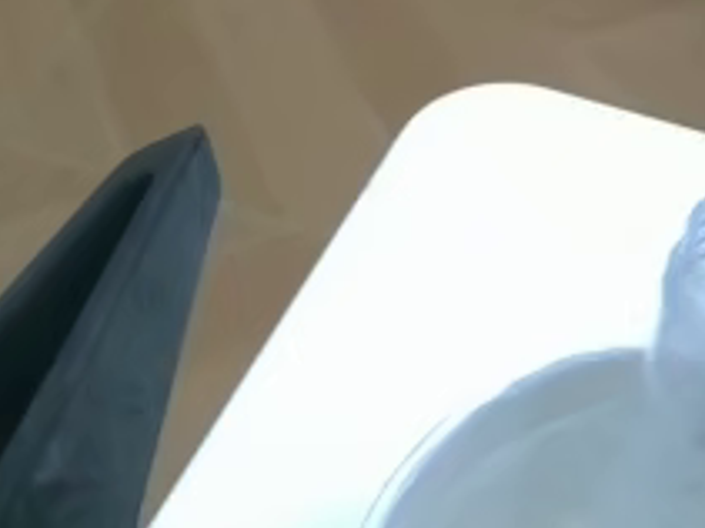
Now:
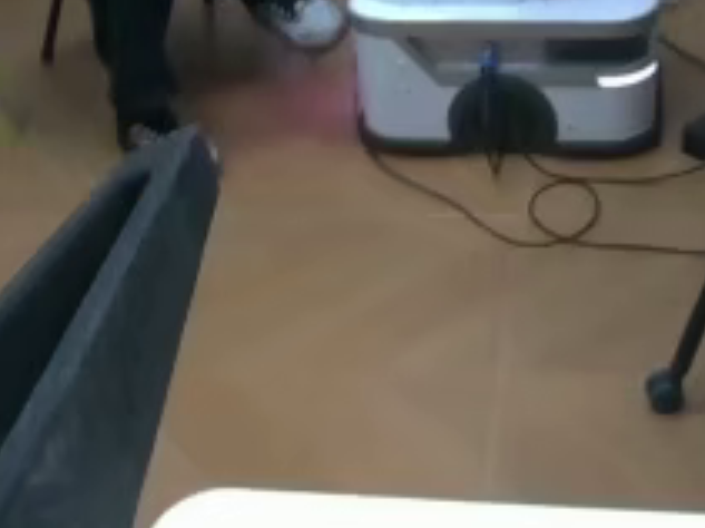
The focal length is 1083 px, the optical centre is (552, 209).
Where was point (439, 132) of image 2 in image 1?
out of view
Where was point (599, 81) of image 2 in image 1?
out of view
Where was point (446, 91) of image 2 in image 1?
out of view
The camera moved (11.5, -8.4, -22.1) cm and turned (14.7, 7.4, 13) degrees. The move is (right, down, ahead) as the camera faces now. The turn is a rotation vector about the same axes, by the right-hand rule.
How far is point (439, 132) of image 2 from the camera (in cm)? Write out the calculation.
Same point in image 1: out of view, so can't triangulate
Estimated depth: about 204.1 cm
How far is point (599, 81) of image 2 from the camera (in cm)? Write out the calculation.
Same point in image 1: out of view, so can't triangulate
Estimated depth: about 195.1 cm
